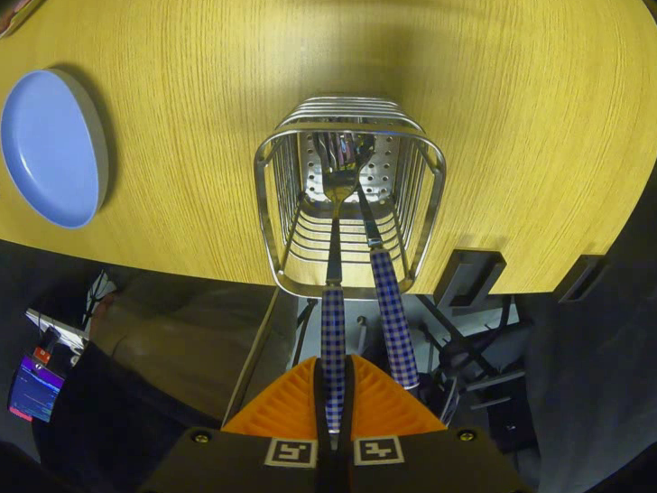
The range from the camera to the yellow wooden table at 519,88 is 14.9 cm.
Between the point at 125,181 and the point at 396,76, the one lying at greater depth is the point at 125,181.
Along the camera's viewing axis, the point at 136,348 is 31.6 cm out.
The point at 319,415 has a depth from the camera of 8.5 cm.
